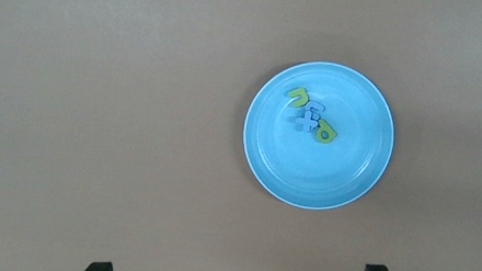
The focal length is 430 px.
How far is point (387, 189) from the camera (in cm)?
60.2
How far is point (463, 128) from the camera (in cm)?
58.8
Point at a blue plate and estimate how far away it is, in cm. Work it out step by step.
Location: (319, 123)
Edges: (248, 111), (388, 158)
Apparent size = √((388 - 248)² + (158 - 111)²) = 148 px
Physical size ≈ 19.8 cm
Distance from the camera = focal length × physical size / apparent size = 430 × 19.8 / 148 = 57.5 cm
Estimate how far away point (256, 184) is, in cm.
60.5
